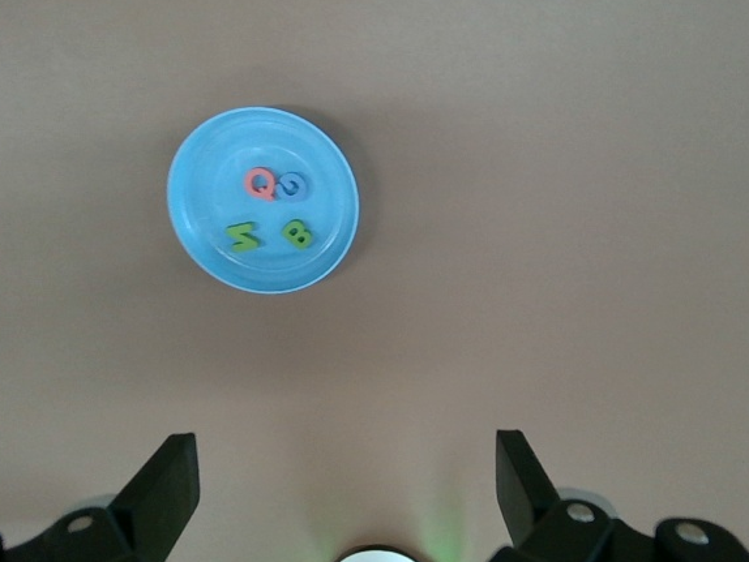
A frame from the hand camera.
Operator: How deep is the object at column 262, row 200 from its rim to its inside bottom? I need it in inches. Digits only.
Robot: 0.8
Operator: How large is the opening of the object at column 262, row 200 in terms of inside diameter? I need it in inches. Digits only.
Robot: 7.4
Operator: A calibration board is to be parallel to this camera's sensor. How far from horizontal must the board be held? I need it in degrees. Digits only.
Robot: 23
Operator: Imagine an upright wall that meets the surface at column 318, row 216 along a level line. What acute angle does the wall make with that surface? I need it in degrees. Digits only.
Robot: 88
